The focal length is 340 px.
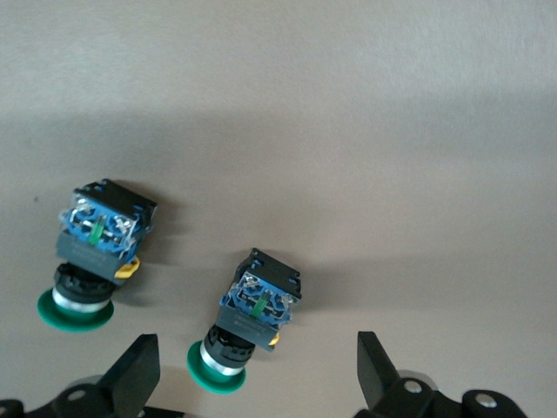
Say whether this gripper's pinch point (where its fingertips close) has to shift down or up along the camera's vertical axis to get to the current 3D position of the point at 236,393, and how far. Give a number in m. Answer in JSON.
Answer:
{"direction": "down", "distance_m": 0.064}

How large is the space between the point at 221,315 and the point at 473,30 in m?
0.19

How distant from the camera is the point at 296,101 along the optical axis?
0.17 meters

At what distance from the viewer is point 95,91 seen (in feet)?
0.56

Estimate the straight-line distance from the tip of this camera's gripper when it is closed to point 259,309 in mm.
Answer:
19

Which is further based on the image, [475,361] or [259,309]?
[475,361]

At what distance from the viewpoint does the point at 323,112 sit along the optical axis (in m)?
0.17

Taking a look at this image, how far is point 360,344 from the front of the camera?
0.14 metres

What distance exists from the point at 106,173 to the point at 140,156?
0.02 m

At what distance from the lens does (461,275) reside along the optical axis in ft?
0.65

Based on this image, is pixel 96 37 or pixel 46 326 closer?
pixel 96 37

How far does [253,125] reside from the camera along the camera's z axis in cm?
17.3

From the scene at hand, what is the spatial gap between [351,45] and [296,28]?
27mm

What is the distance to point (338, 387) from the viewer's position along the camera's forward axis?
230 mm

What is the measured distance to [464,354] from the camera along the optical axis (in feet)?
0.71

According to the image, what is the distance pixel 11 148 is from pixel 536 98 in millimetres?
274

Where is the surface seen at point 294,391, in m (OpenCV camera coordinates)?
(0.009, 0.124, 0.232)

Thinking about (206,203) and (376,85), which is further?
(206,203)

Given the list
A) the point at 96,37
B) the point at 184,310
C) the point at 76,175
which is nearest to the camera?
the point at 96,37

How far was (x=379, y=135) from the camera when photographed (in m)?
0.17

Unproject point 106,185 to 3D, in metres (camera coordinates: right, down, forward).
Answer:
(-0.094, -0.015, 0.181)

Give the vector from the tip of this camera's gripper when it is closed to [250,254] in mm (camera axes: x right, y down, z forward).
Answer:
(-8, -38, 33)

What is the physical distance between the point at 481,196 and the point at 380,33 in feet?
0.33

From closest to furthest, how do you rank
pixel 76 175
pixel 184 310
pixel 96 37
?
pixel 96 37 → pixel 76 175 → pixel 184 310

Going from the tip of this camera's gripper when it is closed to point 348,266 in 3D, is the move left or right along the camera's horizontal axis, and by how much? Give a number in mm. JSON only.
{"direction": "right", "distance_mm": 50}

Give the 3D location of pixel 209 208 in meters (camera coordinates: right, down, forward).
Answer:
(-0.041, -0.002, 0.190)

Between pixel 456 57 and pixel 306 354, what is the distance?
7.52 inches
